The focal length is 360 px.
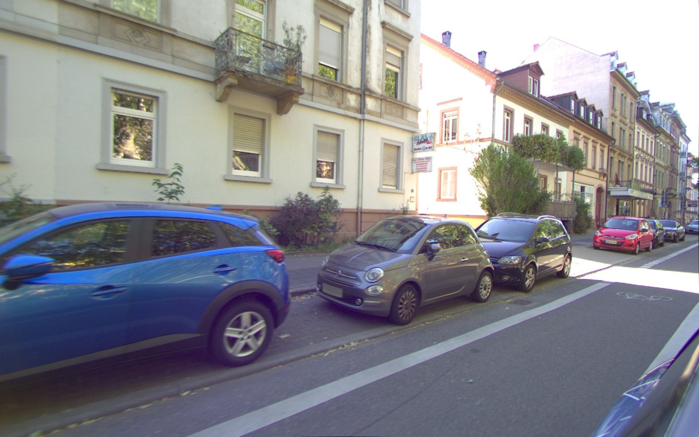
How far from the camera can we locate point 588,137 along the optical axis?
29.4 metres

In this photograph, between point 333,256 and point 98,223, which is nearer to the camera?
point 98,223

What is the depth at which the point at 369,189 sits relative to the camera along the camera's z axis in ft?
44.1

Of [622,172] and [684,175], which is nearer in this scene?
[622,172]

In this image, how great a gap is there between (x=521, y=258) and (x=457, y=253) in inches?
97.6

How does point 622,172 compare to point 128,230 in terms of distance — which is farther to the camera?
point 622,172

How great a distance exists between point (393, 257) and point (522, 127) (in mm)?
20131

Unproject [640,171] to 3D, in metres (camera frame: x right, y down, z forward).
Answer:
(34.44, -4.77, 42.05)

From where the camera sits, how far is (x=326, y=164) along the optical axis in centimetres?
1406

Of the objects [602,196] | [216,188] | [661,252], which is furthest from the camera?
[602,196]

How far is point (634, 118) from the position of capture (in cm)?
3898

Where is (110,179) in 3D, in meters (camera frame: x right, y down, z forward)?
(-5.38, -0.77, 8.28)

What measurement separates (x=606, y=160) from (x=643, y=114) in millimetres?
13135

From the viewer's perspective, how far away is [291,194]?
11.4 m

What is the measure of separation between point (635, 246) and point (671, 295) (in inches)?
391

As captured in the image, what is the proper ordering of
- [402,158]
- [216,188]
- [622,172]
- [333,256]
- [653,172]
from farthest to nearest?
[653,172], [622,172], [402,158], [216,188], [333,256]

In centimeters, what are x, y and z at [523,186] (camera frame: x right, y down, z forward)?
(884, -134, 1787)

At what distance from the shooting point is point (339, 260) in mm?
5509

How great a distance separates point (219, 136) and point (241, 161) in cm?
589

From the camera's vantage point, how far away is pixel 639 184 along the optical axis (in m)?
36.1

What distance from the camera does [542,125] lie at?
23535 mm

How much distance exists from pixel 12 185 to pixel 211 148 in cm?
414

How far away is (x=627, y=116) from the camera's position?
37236mm
